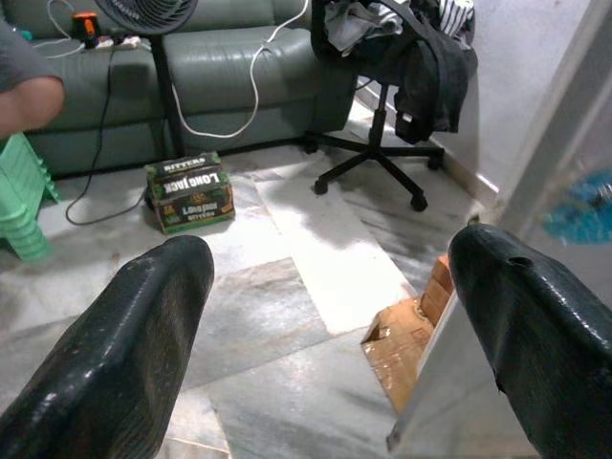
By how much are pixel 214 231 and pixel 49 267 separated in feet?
1.525

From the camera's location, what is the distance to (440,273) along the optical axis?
94.1 cm

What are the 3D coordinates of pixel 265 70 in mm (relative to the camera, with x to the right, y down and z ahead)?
(-145, -534, 1303)

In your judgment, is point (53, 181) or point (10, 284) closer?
point (10, 284)

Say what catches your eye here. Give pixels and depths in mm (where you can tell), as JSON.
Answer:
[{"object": "dark office chair", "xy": [392, 76], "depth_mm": 1083}, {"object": "green sofa", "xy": [191, 76]}]

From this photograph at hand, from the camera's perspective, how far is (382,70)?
108.4 cm

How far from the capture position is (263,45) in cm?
130.0

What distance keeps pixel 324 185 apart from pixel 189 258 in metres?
1.302

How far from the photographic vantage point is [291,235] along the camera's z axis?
1.232 meters

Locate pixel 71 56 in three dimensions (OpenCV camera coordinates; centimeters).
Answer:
(-69.9, -50.7, 113.3)

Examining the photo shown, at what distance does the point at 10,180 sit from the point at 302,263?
0.826 meters

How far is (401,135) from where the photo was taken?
1.091 m

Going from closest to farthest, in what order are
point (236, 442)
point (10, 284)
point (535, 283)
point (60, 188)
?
point (535, 283) < point (236, 442) < point (10, 284) < point (60, 188)

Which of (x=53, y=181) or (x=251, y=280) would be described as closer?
(x=251, y=280)

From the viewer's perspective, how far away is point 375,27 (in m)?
1.030

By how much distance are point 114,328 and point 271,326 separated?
0.955 meters

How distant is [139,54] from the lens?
1164 millimetres

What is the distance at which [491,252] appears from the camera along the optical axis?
8.3 centimetres
